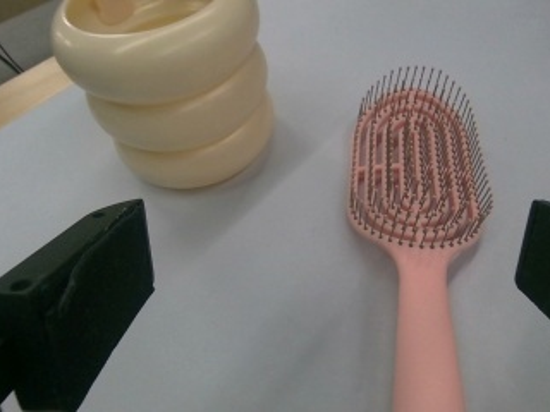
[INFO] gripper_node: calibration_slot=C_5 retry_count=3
From where the camera sits, does the cup @ 165,86 lie nearer than the point at 421,31? (Y/N)
Y.
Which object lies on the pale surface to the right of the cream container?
The pink hairbrush
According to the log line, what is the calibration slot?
The calibration slot is C_5.
The point at 179,145: how much farther than the point at 103,335? (in cm) No need to be exact.
13
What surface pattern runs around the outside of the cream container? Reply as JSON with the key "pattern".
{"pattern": "stacked rounded rings"}
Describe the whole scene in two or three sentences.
A pink hairbrush lies bristles-up on a pale surface, with a glossy cream container standing to its left. Dark gripper fingers reach in from the left and right edges of the view.
How far does the camera sit from the brush handle @ 427,335? (in cm) No need to be exact.
15
